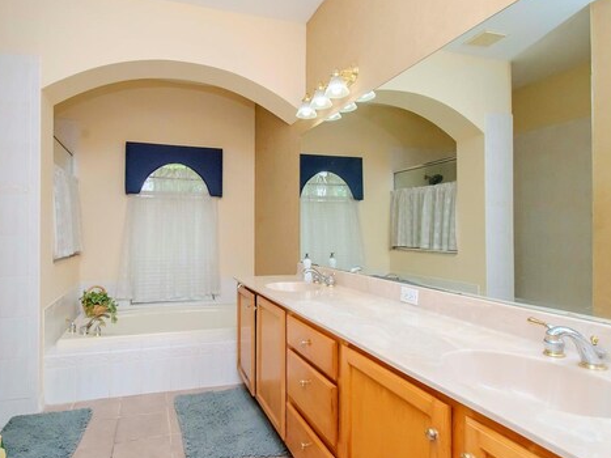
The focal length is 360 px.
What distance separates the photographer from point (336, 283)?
250 cm

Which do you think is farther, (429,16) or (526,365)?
(429,16)

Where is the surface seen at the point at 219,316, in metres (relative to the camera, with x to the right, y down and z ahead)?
(-0.91, 0.90, 3.69)

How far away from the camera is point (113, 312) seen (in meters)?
3.03

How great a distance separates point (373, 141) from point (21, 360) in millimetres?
2633

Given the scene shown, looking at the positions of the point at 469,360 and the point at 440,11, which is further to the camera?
the point at 440,11

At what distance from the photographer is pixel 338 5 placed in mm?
2467

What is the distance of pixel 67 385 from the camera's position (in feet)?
7.92

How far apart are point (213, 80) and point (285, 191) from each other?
3.55 ft

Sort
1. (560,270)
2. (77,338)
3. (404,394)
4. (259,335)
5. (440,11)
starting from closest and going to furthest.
(404,394) → (560,270) → (440,11) → (259,335) → (77,338)

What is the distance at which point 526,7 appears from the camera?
52.1 inches

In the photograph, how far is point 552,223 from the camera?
130 cm

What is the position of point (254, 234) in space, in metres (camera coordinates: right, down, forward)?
(-0.60, 0.07, 4.14)

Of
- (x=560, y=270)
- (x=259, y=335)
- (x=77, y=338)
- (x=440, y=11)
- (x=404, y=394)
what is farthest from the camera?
(x=77, y=338)

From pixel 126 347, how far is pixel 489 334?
2381 mm

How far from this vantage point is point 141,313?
3.50m

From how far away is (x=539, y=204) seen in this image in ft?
4.40

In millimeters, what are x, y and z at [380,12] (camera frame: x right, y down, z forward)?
(402, -1199, 2055)

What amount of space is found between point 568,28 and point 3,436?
10.6ft

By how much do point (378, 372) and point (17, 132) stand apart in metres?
2.60

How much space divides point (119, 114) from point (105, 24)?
53.8 inches

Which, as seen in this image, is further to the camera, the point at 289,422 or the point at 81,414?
the point at 81,414

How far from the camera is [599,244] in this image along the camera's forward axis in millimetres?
1151
